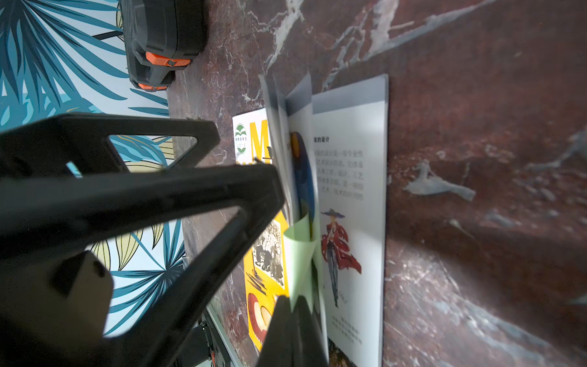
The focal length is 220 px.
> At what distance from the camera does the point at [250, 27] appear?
0.195 m or so.
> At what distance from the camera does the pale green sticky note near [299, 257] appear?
0.082 m or so.
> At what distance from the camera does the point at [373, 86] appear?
0.110 m or so.
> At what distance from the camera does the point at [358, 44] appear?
0.114 m or so.
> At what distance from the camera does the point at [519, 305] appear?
0.078 m or so.
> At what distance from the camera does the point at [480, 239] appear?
0.084 m or so.
